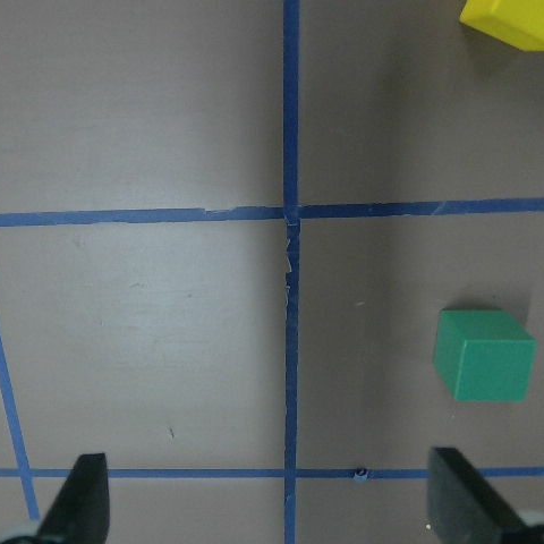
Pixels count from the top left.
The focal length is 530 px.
The green block — how far ahead of the fingertips along the approach axis? Tell me briefly. -> About 19.8cm.
What's the horizontal offset of the green block from the tool tip in this view? Answer in a sentence. -> My estimate is 16.5cm right.
